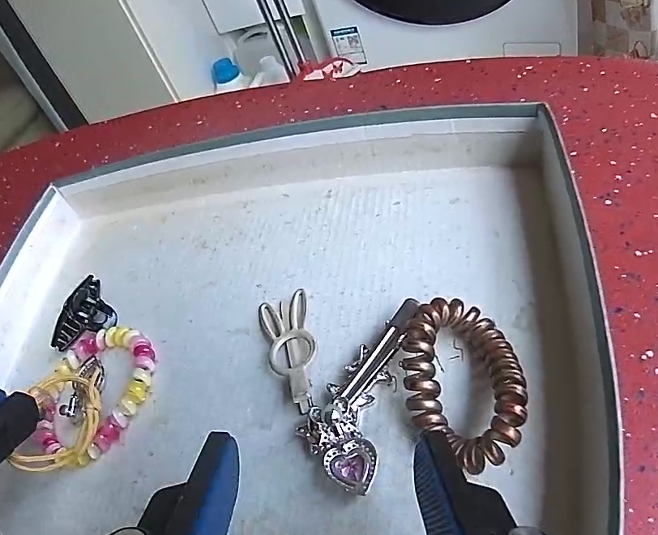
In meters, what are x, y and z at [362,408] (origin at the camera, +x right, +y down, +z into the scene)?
(0.012, 0.048, 0.167)

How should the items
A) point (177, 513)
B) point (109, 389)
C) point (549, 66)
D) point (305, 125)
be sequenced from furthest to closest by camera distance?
point (549, 66)
point (305, 125)
point (109, 389)
point (177, 513)

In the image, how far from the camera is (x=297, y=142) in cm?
24.0

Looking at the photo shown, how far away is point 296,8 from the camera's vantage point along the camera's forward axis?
1068mm

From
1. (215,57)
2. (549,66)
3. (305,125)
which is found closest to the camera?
(305,125)

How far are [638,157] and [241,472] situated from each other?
0.23 metres

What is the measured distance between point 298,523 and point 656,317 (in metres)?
0.15

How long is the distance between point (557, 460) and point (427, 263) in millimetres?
94

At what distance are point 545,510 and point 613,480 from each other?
3.3 cm

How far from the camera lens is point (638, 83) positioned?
246 mm

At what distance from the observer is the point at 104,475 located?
0.586 feet

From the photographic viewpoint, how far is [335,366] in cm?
18.3

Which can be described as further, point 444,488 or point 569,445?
point 569,445

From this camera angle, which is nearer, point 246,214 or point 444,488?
point 444,488

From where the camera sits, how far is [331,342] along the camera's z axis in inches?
7.47

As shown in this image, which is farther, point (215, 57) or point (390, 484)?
point (215, 57)

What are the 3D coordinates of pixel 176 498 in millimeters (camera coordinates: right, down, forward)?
(-31, 45, 88)

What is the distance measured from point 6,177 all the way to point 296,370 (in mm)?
417

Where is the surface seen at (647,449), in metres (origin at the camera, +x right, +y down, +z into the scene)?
(0.107, 0.057, 0.133)

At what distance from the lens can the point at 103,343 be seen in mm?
217

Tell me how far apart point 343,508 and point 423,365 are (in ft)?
0.18

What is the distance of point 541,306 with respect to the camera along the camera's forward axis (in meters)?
0.17

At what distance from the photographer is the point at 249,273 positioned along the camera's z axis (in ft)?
0.74
